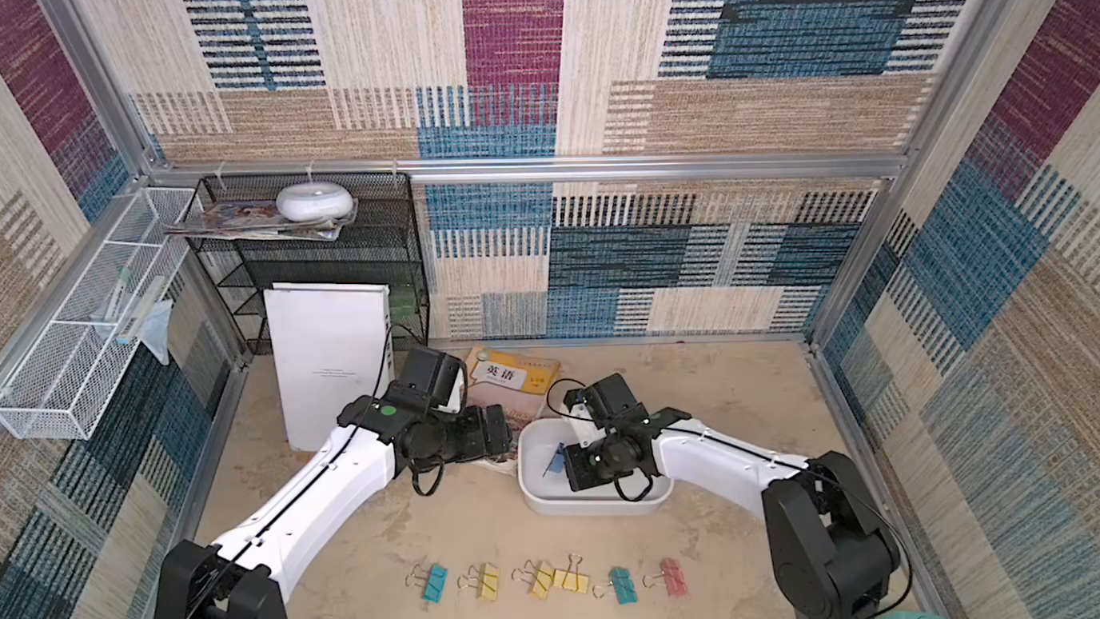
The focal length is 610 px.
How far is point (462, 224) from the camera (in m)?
1.062
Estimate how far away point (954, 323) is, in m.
0.897
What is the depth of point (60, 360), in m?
0.734
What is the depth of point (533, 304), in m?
1.210
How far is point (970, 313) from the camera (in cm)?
86.3
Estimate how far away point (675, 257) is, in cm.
112.8
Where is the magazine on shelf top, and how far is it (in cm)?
(261, 219), 92.0 cm
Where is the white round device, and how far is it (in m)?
(311, 201), 0.879 m
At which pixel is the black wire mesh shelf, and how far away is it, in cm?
(379, 246), 110.0 cm
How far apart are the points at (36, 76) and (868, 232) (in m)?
1.245
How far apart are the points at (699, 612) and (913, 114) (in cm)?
81.4
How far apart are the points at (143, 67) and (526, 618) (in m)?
0.947
